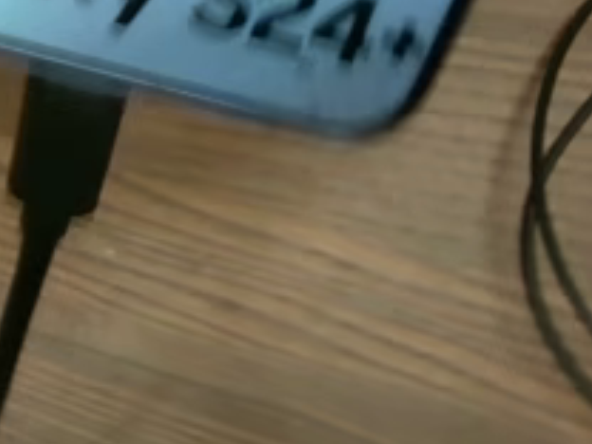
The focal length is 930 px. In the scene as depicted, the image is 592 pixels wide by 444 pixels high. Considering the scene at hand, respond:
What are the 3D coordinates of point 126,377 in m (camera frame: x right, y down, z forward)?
(-0.068, 0.062, 0.368)

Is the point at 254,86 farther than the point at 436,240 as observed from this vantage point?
No

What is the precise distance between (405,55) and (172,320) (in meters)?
0.288

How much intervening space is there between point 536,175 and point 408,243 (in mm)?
56

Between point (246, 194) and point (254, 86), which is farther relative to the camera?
point (246, 194)

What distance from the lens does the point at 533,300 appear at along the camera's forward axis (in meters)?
0.378

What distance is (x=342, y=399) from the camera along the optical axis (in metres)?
0.372

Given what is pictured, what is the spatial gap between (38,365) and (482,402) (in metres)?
0.173

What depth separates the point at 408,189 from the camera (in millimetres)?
382

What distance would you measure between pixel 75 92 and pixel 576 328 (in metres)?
0.311

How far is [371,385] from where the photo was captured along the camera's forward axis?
37.3cm

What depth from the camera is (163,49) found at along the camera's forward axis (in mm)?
95

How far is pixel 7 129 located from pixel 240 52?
30.5 centimetres

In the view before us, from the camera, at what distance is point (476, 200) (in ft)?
1.255

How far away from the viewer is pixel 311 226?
378mm

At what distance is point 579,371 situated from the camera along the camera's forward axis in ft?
1.237

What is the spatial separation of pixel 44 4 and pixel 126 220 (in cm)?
28.7

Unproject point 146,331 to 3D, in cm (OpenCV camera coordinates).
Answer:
(-6.1, 4.4, 37.0)

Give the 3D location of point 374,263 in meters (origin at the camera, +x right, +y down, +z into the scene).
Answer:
(0.029, 0.016, 0.378)

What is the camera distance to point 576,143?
387 mm
